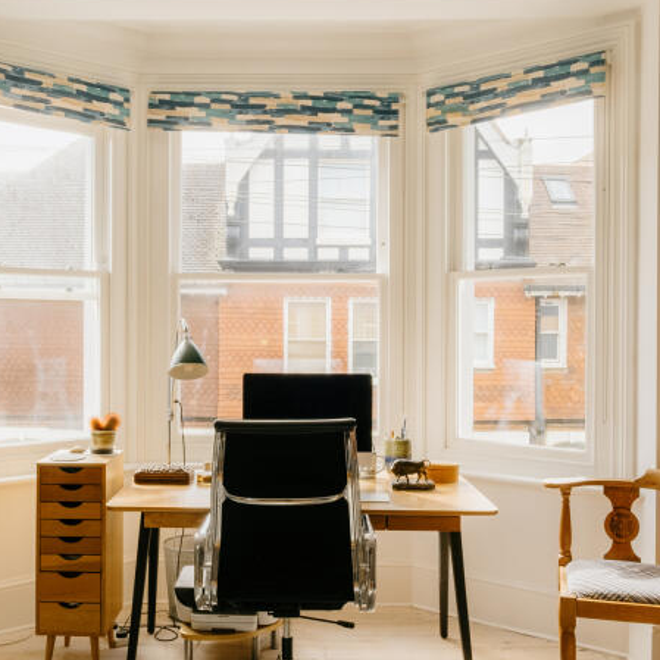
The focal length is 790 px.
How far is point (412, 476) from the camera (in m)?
3.33
